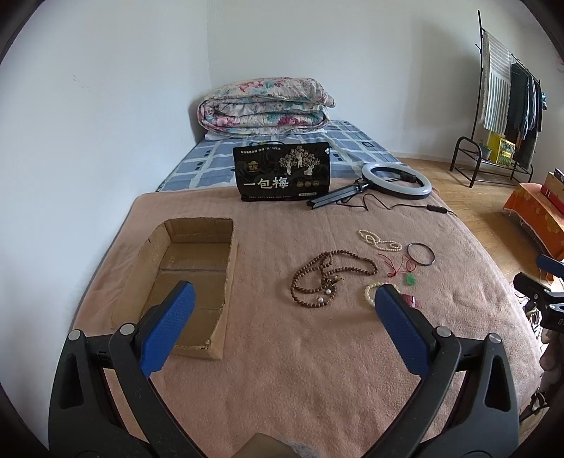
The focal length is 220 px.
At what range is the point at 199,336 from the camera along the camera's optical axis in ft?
0.902

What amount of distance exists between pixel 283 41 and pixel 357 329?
5.473 ft

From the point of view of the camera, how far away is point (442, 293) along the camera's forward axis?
1.021 feet

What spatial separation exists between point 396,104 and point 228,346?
1936 mm

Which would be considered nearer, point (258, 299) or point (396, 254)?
point (258, 299)

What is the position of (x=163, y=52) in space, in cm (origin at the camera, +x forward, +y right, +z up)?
(59.9, -49.9, 71.1)

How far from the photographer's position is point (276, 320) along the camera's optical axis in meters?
0.306

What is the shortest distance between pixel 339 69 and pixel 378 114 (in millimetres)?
490

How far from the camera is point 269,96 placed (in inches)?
38.39

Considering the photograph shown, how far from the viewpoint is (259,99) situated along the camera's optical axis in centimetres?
99.8

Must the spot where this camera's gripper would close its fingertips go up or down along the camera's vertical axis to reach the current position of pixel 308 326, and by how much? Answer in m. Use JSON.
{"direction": "down", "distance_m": 0.121}

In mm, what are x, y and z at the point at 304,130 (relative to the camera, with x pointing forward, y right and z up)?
(1136, 120, 511)

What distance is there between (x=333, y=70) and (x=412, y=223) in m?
1.379

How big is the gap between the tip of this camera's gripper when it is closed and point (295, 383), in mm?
201

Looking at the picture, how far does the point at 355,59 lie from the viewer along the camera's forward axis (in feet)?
4.023

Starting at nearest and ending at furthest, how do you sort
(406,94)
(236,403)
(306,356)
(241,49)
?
(236,403), (306,356), (241,49), (406,94)

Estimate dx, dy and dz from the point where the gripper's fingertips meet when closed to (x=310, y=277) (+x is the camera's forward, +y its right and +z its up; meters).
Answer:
(0.241, 0.049, -0.062)

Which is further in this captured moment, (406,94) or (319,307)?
(406,94)

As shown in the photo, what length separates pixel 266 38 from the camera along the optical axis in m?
1.119

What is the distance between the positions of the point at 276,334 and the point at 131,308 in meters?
0.241

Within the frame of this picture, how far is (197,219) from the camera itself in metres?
0.414

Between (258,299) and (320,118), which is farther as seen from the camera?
(320,118)

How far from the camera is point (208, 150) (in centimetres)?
99.7

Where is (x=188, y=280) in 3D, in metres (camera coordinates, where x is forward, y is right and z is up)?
(0.357, -0.170, -0.106)

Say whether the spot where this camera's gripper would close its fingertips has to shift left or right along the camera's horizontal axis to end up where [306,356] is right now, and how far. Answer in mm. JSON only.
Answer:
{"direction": "right", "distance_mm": 33}

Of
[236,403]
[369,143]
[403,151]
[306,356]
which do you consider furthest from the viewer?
[403,151]

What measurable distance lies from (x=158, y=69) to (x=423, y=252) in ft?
3.487
